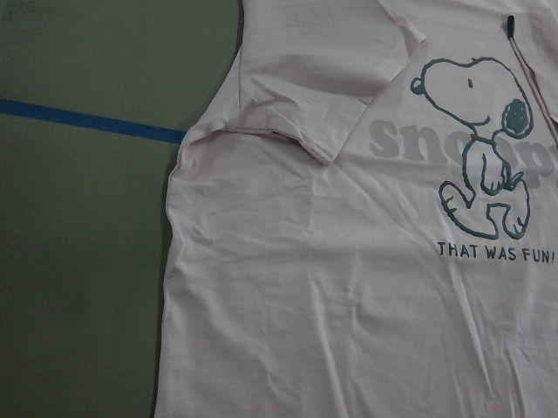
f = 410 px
Prompt: Depth of the spot at (282, 382) from the viewer?
[A] 26.0 cm
[B] 275.7 cm
[C] 57.1 cm
[D] 125.5 cm
Response: A

Prompt: Between the spot at (336, 213) and the spot at (529, 205), what's closest to the camera?
[A] the spot at (529, 205)
[B] the spot at (336, 213)
Response: B

Prompt: Next, the distance between the spot at (336, 213) and the spot at (369, 192).
[A] 0.6 cm
[B] 3.3 cm
[C] 1.9 cm
[D] 1.1 cm
Response: B

